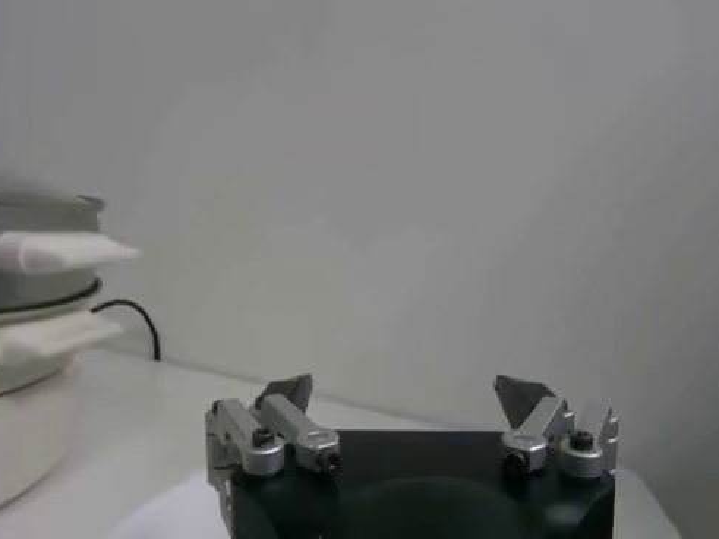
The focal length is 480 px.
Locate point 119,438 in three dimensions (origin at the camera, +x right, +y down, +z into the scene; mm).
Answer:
(-228, 161, 465)

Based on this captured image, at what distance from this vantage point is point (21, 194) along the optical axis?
1.038ft

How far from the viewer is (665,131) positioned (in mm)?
492

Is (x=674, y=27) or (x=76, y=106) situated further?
(x=76, y=106)

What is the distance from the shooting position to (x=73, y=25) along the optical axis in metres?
0.681

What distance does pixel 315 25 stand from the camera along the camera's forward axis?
595 mm

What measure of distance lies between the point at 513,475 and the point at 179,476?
358 millimetres

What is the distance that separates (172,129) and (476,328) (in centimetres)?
47.7

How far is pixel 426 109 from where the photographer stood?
0.559m

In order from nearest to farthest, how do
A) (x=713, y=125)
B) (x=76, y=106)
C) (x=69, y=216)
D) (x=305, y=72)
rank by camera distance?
(x=69, y=216) → (x=713, y=125) → (x=305, y=72) → (x=76, y=106)

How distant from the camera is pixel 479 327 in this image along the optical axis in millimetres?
562

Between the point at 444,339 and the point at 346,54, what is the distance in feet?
1.196

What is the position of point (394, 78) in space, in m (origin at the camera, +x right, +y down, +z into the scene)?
(0.042, -0.227, 0.568)

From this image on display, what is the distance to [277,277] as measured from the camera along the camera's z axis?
626mm

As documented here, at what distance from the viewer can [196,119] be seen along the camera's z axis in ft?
2.120

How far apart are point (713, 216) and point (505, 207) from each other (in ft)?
0.710

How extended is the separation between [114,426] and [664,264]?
598mm

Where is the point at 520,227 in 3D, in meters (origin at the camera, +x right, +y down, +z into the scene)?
(0.185, -0.048, 0.540)

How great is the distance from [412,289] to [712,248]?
32.9 centimetres

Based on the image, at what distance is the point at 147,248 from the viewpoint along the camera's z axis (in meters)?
0.676

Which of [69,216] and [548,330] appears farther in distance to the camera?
[548,330]

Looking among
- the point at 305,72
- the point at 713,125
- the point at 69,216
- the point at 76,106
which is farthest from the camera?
the point at 76,106

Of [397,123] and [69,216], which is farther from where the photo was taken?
[397,123]
